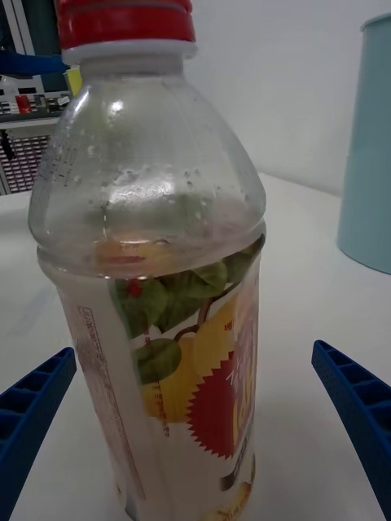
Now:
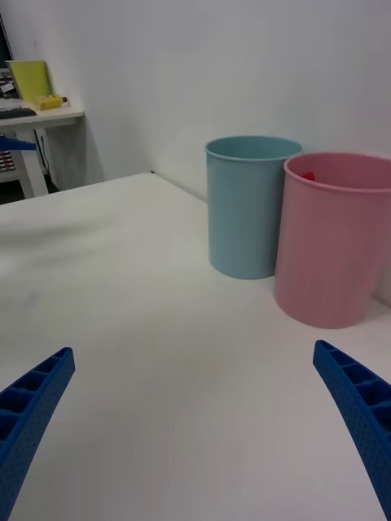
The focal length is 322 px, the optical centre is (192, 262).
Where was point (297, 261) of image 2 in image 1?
out of view
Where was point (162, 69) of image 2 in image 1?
[244, 12]
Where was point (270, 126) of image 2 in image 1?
out of view
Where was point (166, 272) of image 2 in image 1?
[270, 265]
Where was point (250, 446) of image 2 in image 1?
out of view
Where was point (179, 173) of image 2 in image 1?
[259, 153]
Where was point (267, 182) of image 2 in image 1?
out of view
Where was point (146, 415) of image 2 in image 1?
out of view
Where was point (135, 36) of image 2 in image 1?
out of view
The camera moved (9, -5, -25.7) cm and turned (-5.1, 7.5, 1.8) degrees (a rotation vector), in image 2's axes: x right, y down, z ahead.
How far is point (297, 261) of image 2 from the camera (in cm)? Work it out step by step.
Match in image 1: out of view, so can't triangulate
Depth by eye ~ 45.4 cm
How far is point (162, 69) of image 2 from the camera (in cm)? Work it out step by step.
Match in image 1: (244, 12)
Lens distortion: too large to triangulate
Depth by eye ~ 88.0 cm
